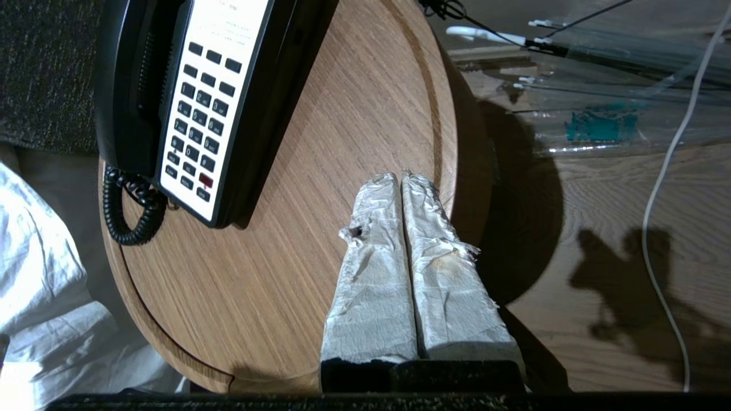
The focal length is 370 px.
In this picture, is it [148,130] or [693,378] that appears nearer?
[148,130]

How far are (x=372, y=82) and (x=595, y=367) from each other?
0.77m

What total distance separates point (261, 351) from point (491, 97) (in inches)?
27.33

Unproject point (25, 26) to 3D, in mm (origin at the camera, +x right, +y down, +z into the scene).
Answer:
(-443, -235, 473)

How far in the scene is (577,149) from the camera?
0.69 metres

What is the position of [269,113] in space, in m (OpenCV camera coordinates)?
(-0.075, -0.073, 0.287)

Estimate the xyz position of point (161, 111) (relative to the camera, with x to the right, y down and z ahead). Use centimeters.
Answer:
(-17.9, -8.3, 31.8)

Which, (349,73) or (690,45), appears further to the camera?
(690,45)

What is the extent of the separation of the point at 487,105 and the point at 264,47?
646mm

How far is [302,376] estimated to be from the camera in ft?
1.00

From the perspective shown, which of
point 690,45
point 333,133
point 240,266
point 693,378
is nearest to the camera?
point 333,133

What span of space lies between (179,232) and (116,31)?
0.621 feet

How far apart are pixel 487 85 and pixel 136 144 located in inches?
27.52

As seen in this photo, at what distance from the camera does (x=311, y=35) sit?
0.28m

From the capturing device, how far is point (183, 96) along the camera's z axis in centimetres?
29.9

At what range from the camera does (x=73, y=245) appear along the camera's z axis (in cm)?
51.4

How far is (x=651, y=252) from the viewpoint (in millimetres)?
668

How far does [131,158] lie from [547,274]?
0.75 m

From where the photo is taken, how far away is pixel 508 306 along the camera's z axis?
2.613 feet

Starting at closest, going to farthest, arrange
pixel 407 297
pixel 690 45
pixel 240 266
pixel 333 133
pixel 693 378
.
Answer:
1. pixel 407 297
2. pixel 333 133
3. pixel 240 266
4. pixel 690 45
5. pixel 693 378

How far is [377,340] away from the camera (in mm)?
76

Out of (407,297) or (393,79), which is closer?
(407,297)

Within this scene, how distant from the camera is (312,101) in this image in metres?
0.29
